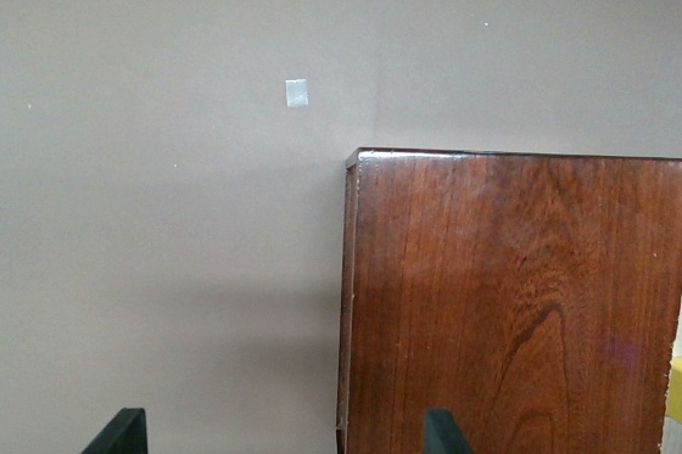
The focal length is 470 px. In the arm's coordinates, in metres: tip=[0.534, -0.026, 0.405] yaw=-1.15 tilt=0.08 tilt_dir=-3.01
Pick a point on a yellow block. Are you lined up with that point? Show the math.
Yellow block: pixel (680, 394)
Where the gripper would land: (313, 244)
Error right in the picture ≈ 0.339 m
Error up in the picture ≈ -0.120 m
Picture right, in the arm's axes = (cos(yaw), sin(yaw)) = (cos(-1.15), sin(-1.15)) = (0.408, -0.913)
Picture up, in the arm's axes = (-sin(yaw), cos(yaw)) = (0.913, 0.408)
Move = error right * picture right + error up * picture up = 0.339 * (0.408, -0.913) + (-0.120) * (0.913, 0.408) = (0.029, -0.358) m
New position = tip + move = (0.534, -0.026) + (0.029, -0.358) = (0.563, -0.384) m
Distance to move = sqrt(0.029^2 + (-0.358)^2) = 0.359 m
Lined up (within 0.02 m)? 0.359 >= 0.02, so no
